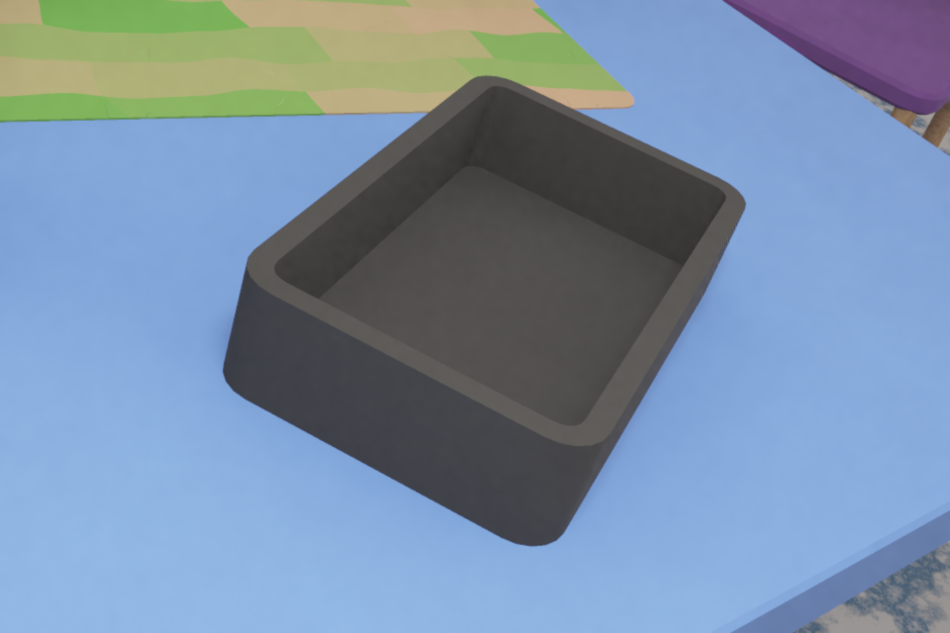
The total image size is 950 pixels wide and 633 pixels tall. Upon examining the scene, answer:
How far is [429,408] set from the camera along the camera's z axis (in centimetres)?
36.0

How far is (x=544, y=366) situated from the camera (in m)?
0.43

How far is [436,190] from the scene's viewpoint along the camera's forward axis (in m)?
0.50

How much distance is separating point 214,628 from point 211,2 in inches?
13.11

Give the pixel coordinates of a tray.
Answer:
[492, 291]

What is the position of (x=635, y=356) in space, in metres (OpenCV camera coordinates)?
(0.046, 0.012, 0.389)

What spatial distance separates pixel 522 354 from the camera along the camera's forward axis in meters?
0.43

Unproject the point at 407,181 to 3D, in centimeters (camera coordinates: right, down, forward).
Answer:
(-2.3, -4.6, 45.8)

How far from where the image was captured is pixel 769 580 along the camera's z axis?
15.29 inches

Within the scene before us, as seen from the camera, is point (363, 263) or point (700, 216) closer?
point (363, 263)

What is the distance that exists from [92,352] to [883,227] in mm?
357

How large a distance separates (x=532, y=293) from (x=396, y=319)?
0.06 meters

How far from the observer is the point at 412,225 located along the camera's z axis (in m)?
0.48

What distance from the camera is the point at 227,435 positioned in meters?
0.37

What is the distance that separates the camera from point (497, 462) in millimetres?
359

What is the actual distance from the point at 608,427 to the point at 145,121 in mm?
224

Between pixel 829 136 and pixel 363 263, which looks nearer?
pixel 363 263

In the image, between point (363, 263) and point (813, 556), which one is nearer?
point (813, 556)
